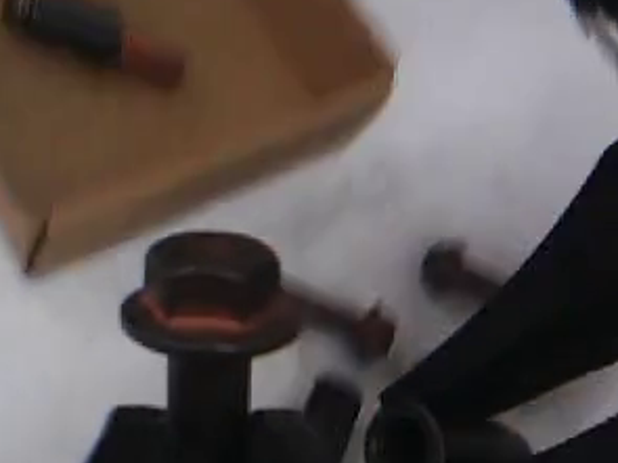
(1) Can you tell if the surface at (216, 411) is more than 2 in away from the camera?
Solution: Yes.
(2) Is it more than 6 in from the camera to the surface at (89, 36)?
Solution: Yes.
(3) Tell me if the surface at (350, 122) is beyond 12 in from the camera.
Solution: Yes.
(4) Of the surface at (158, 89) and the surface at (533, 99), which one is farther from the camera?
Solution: surface at (533, 99)
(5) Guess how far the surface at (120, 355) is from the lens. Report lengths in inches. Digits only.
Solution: 13.2
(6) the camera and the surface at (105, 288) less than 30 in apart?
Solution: Yes.
